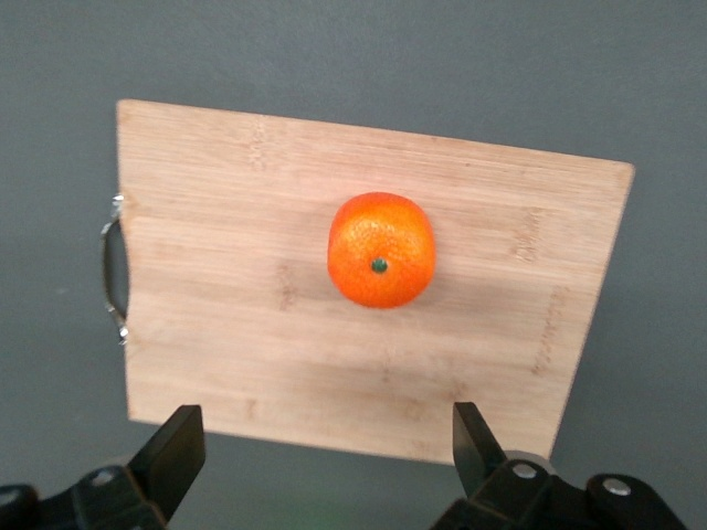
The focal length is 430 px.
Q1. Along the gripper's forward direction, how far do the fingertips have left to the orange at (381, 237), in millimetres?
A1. 75 millimetres

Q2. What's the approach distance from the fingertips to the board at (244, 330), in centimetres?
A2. 14.7 centimetres

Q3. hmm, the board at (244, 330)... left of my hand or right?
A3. left

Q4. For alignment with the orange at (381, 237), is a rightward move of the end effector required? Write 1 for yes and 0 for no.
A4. 1

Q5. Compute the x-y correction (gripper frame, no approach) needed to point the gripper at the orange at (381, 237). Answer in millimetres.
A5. right by 24 millimetres and up by 73 millimetres

